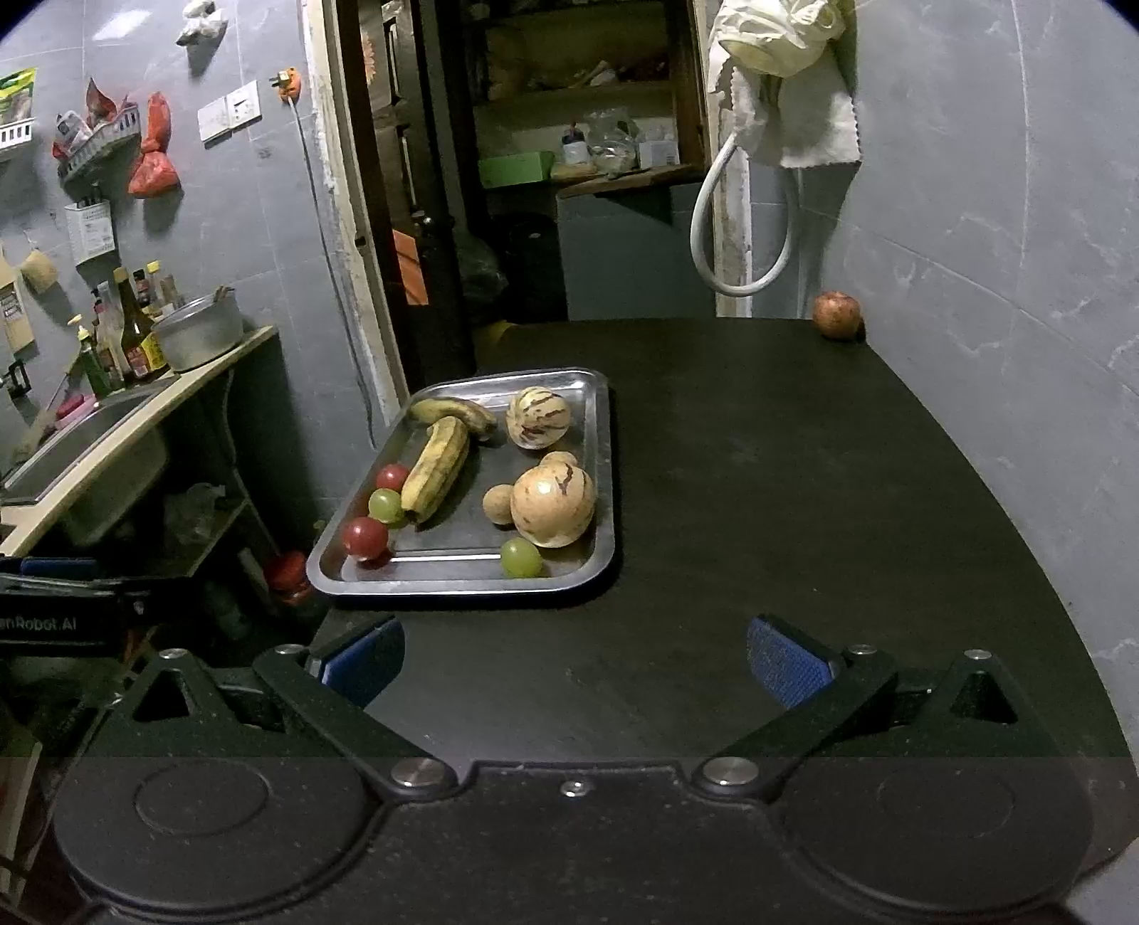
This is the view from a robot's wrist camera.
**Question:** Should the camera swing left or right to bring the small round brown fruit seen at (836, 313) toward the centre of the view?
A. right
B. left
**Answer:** A. right

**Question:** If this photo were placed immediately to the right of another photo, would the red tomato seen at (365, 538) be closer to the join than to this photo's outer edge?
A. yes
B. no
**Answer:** A. yes

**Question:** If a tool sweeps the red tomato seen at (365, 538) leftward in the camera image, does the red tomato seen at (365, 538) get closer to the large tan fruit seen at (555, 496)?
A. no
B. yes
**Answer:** A. no

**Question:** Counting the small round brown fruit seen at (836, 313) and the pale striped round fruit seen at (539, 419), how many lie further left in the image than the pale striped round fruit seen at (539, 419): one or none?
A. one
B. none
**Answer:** B. none

